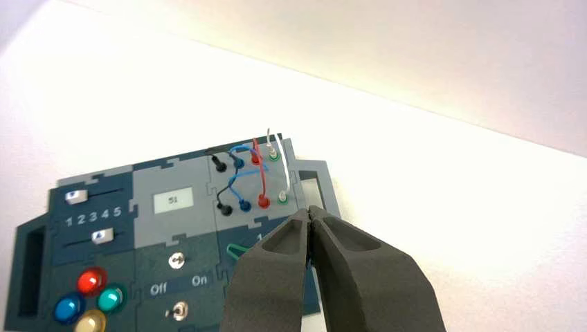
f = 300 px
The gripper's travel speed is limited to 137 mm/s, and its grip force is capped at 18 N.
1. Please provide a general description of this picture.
A dark gripper is positioned over a grey control board with coloured buttons, switches, sliders, a small display and plugged-in wires, resting on a pale surface.
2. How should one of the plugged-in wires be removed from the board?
Grip it by the plug and pull it straight out gently, rather than tugging on the wire.
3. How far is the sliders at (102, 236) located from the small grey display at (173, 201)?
3.4 inches
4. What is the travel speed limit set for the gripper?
The travel speed limit is 137 mm/s.
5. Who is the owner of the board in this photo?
The photo cannot show that.
